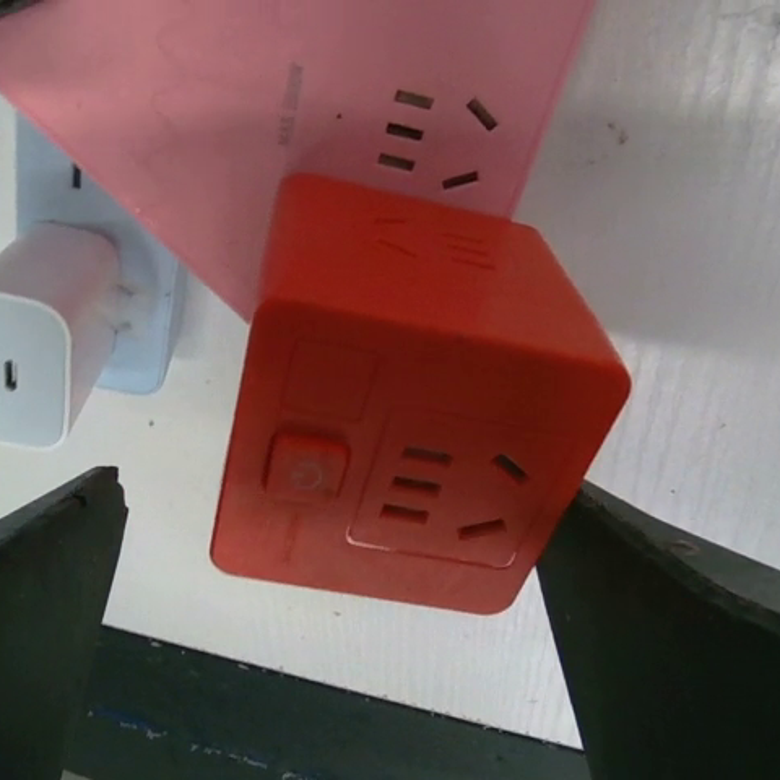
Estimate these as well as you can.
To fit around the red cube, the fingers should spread 6cm.
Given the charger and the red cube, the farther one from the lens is the charger.
